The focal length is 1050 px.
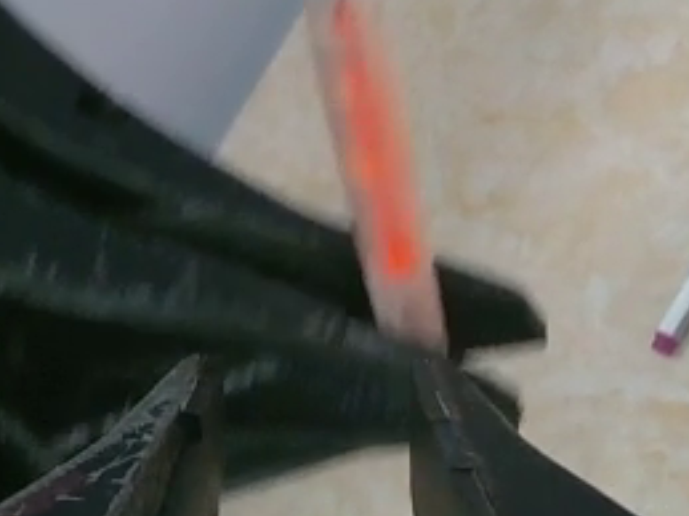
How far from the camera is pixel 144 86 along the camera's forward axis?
79.4 centimetres

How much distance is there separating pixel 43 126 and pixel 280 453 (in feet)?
0.22

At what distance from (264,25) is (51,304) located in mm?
715

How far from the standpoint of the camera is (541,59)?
59.3 centimetres

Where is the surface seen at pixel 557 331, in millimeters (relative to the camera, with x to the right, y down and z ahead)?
(100, 34, 493)

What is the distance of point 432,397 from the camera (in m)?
0.13

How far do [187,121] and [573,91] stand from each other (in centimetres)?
35.9

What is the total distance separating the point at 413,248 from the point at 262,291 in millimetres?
27

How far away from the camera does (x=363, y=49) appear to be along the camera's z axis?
5.06 inches

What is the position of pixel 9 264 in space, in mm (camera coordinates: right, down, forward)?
(-49, 1, 151)

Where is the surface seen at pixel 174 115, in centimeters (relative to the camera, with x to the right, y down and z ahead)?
(-13.3, -11.2, 81.5)

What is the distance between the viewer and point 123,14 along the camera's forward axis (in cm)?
77.1

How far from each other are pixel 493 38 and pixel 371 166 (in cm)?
51.6

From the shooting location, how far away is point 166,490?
105 mm

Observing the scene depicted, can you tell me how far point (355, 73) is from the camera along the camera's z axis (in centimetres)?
12.9

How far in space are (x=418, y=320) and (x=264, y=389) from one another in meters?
0.03

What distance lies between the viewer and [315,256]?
0.544 ft

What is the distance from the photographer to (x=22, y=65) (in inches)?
6.53
